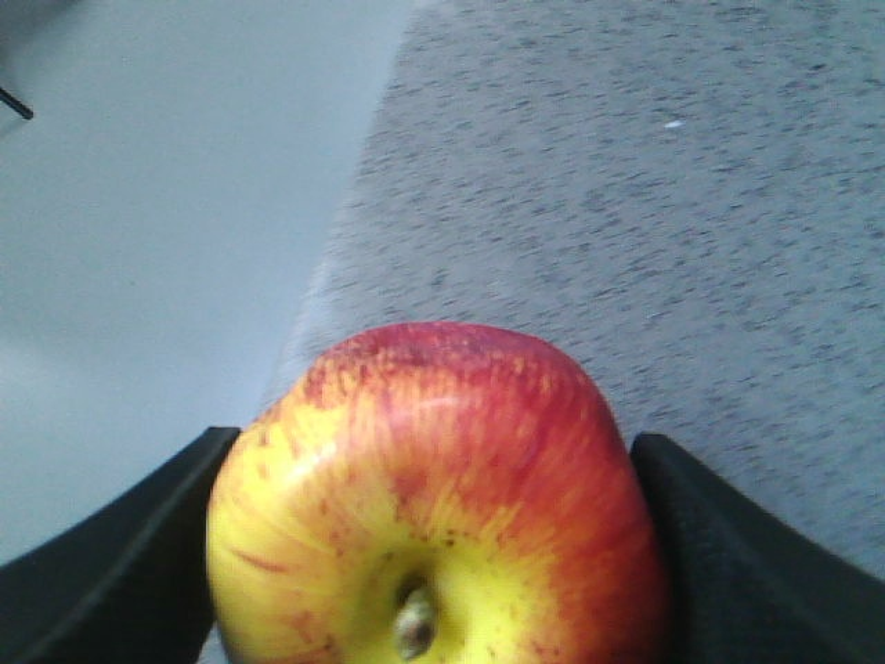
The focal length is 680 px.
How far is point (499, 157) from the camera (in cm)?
30.4
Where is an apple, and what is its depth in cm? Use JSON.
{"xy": [434, 504], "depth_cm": 8.5}
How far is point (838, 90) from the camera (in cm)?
30.0
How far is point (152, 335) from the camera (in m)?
1.22
